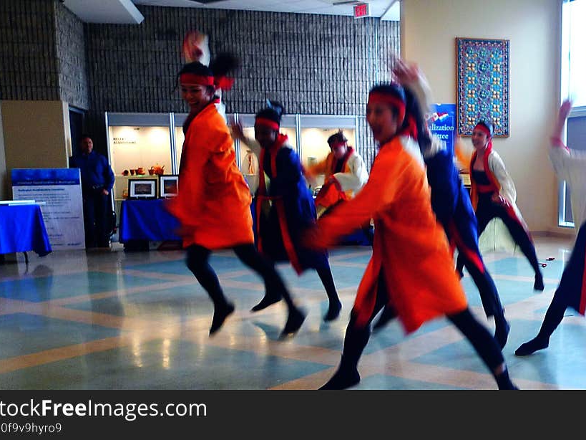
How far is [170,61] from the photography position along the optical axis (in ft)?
33.7

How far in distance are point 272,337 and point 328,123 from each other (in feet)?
26.2

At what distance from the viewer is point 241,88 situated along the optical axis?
34.7 feet

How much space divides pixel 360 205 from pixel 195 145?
127 centimetres

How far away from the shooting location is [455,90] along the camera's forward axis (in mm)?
8144

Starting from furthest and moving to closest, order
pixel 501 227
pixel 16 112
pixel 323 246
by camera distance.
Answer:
pixel 16 112, pixel 501 227, pixel 323 246

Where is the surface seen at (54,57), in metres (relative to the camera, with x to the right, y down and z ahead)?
(-3.53, -2.40, 8.26)

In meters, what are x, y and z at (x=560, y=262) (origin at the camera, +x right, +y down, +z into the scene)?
(2.84, 0.45, 5.89)

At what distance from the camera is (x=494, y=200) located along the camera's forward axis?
424 centimetres

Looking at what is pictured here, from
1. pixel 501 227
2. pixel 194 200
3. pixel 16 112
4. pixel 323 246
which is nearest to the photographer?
pixel 323 246

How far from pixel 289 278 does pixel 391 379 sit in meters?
2.77

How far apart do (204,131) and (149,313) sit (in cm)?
168

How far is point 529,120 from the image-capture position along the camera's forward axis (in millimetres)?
8423

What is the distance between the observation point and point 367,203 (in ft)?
6.28

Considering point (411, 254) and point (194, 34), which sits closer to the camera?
point (411, 254)

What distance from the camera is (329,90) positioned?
1083cm

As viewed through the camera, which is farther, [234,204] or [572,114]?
[572,114]

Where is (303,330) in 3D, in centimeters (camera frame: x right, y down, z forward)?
(7, 68, 343)

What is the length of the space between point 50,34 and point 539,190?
7.72 m

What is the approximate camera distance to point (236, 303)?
167 inches

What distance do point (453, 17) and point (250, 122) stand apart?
4.13 metres

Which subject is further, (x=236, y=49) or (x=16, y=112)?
(x=236, y=49)

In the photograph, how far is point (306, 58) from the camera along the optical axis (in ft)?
35.2
